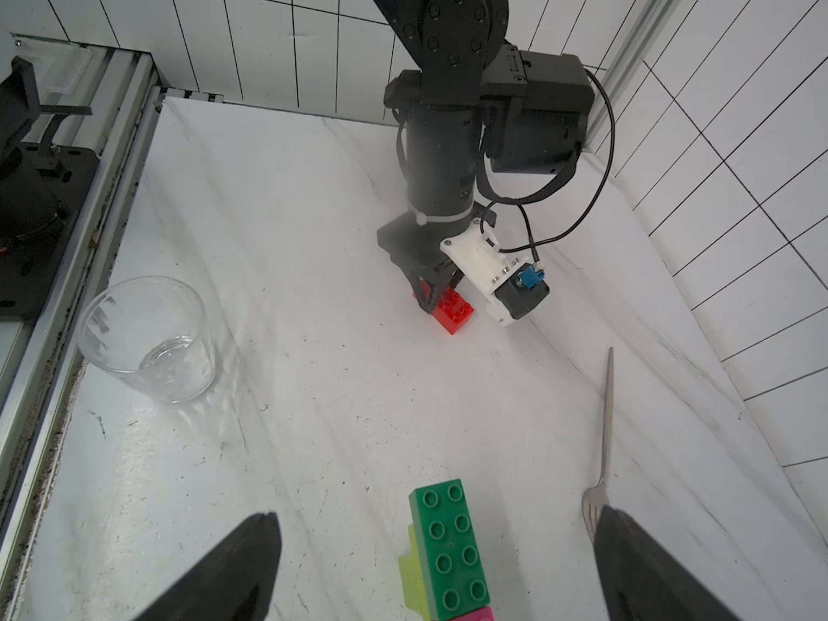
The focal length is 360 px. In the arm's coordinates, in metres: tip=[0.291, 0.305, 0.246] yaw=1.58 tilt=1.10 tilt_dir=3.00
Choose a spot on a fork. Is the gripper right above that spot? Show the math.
Fork: at (607, 416)
Spot straight below the gripper: (350, 575)
Error right in the picture: about 0.255 m
Error up in the picture: about 0.141 m
Picture right, in the arm's axes = (cos(yaw), sin(yaw)) = (cos(1.58), sin(1.58)) = (-0.009, 1.000)
Picture up, in the arm's axes = (-sin(yaw), cos(yaw)) = (-1.000, -0.009)
Move = error right * picture right + error up * picture up = 0.255 * (-0.009, 1.000) + 0.141 * (-1.000, -0.009) = (-0.143, 0.254) m
Goal = tip + move = (0.291, 0.305) + (-0.143, 0.254) = (0.148, 0.559) m
Distance to move = sqrt((-0.143)^2 + 0.254^2) = 0.291 m
Lined up (within 0.02 m)? 0.291 >= 0.02, so no
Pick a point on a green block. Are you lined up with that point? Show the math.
Green block: at (450, 554)
Spot straight below the gripper: (350, 575)
Error right in the picture: about 0.048 m
Error up in the picture: about 0.008 m
Picture right, in the arm's axes = (cos(yaw), sin(yaw)) = (cos(1.58), sin(1.58)) = (-0.009, 1.000)
Picture up, in the arm's axes = (-sin(yaw), cos(yaw)) = (-1.000, -0.009)
Move = error right * picture right + error up * picture up = 0.048 * (-0.009, 1.000) + 0.008 * (-1.000, -0.009) = (-0.008, 0.048) m
Goal = tip + move = (0.291, 0.305) + (-0.008, 0.048) = (0.283, 0.353) m
Distance to move = sqrt((-0.008)^2 + 0.048^2) = 0.049 m
Lined up (within 0.02 m)? 0.049 >= 0.02, so no
